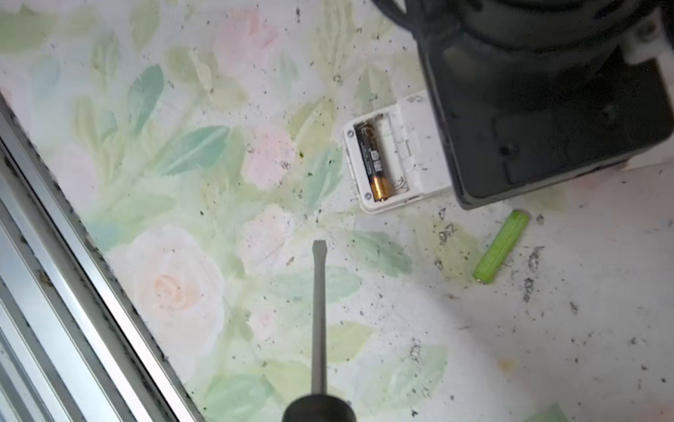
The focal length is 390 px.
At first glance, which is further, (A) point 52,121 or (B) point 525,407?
(A) point 52,121

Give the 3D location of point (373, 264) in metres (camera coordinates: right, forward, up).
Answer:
(0.022, 0.237, -0.032)

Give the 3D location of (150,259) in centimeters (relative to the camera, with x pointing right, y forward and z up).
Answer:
(-12.5, 25.0, -3.1)

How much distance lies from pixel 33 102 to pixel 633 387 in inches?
16.63

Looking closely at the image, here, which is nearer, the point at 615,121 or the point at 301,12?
the point at 615,121

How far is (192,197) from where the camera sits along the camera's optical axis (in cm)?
25.4

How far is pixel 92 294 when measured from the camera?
0.254 meters

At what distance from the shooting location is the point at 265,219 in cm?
24.7

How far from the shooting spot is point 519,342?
0.731 feet

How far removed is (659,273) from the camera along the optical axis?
22.4cm

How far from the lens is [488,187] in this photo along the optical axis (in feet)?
0.464

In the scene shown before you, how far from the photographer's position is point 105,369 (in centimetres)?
24.5

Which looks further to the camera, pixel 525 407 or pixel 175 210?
pixel 175 210

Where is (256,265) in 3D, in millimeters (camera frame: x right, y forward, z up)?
(-52, 243, -34)

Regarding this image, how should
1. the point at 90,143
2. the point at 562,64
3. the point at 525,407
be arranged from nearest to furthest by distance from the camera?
the point at 562,64, the point at 525,407, the point at 90,143

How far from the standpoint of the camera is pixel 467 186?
143mm

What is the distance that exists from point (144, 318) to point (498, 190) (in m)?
0.223

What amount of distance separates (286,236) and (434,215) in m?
0.093

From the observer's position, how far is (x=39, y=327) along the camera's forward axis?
24.9 cm

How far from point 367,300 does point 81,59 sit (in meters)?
0.254

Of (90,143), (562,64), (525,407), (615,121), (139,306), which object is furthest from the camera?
(90,143)

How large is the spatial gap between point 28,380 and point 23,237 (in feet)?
0.312

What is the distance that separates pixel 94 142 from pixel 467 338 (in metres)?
0.275
